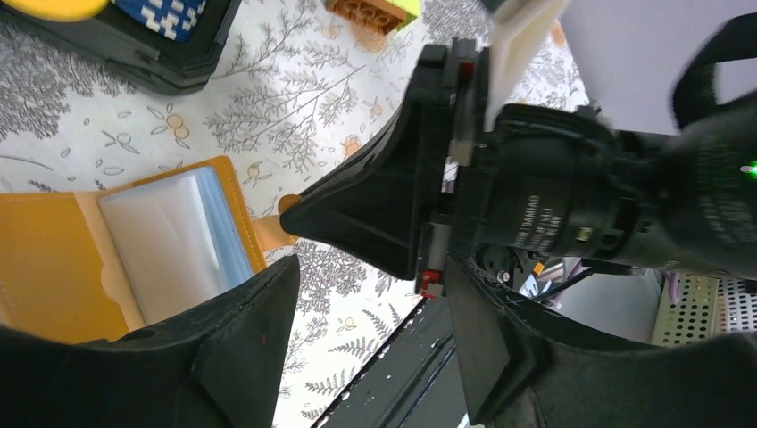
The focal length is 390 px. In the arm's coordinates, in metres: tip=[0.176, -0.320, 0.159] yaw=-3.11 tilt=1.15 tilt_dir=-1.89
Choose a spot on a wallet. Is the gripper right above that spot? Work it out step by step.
Wallet: at (121, 254)
Where the gripper would land: (246, 270)
Error right in the image ≈ -0.075 m
Error up in the image ≈ 0.007 m
Image right, in the arm's axes = (cos(yaw), sin(yaw)) = (cos(-3.11), sin(-3.11)) = (-1.000, -0.032)
Image up, in the arm's axes = (-sin(yaw), cos(yaw)) = (0.032, -1.000)
Move = error right × image right + error up × image up = -0.075 × (-1.000, -0.032) + 0.007 × (0.032, -1.000) = (0.075, -0.005) m
New position = tip + move = (0.176, -0.320) + (0.075, -0.005) = (0.251, -0.325) m
Distance to move = √(0.075² + (-0.005)²) = 0.075 m
Lined up (within 0.02 m)? 0.075 ≥ 0.02, so no
